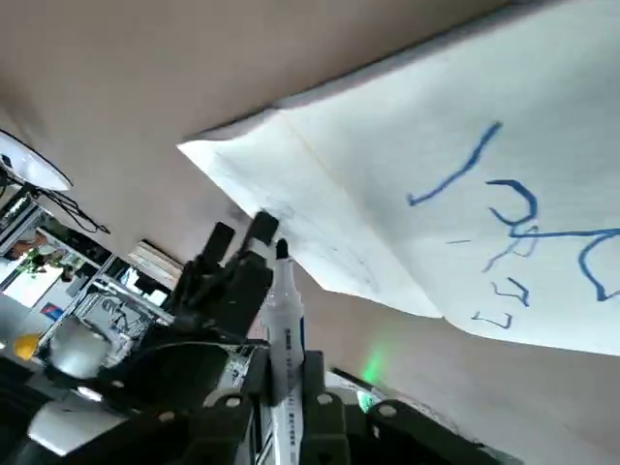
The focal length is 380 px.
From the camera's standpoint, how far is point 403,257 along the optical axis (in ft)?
0.802

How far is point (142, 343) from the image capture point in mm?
286

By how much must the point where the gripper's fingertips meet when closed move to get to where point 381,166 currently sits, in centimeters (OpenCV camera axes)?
(4.3, -8.8, 2.9)

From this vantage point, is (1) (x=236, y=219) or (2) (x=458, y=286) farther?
(1) (x=236, y=219)

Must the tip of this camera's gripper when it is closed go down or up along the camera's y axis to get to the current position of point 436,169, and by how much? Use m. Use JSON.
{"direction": "up", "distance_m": 0.084}

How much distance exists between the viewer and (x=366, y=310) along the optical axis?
417mm

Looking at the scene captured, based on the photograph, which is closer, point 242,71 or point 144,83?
point 242,71

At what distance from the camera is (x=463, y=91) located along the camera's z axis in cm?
13.1

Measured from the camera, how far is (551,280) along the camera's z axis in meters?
0.192

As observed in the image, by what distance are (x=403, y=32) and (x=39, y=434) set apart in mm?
311

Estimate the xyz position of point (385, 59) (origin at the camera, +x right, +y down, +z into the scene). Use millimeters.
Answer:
(28, -67, 144)

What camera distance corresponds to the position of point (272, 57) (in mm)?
173

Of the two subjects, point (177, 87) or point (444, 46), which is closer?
point (444, 46)

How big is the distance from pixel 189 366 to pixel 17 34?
28.8cm

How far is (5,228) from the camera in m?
1.196

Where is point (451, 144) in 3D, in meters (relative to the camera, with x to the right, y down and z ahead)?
(0.058, -0.037, 0.153)

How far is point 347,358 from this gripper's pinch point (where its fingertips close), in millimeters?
625

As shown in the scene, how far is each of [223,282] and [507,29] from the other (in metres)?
0.239

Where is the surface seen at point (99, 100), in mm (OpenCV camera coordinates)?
(-179, -113, 314)

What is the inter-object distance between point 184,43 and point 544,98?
17.1 cm

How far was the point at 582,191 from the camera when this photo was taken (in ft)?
0.466

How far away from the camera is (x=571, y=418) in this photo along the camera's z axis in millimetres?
369

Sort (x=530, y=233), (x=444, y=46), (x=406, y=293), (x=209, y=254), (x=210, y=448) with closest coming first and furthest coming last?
1. (x=210, y=448)
2. (x=444, y=46)
3. (x=530, y=233)
4. (x=406, y=293)
5. (x=209, y=254)

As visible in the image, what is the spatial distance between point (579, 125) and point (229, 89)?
167mm

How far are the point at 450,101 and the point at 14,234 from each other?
1.472 meters

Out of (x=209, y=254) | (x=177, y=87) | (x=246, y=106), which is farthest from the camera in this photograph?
(x=209, y=254)

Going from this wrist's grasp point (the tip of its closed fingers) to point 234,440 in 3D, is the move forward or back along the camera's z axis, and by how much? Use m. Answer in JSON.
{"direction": "back", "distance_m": 0.064}
